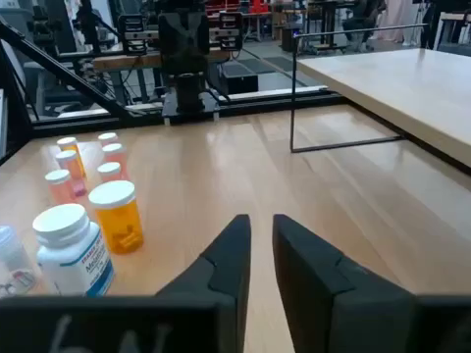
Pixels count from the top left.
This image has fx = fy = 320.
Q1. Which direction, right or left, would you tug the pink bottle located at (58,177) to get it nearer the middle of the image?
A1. right

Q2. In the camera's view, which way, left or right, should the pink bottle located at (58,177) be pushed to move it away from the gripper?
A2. left

